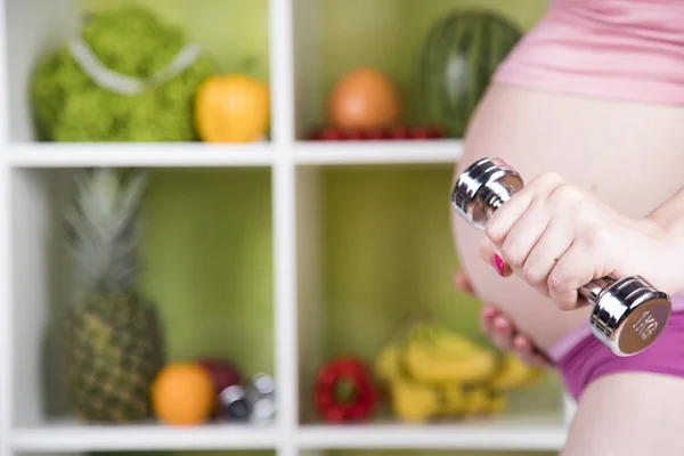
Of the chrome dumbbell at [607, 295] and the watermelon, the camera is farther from the watermelon.
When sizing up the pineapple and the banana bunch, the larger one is the pineapple.
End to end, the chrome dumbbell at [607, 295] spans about 0.18 m.
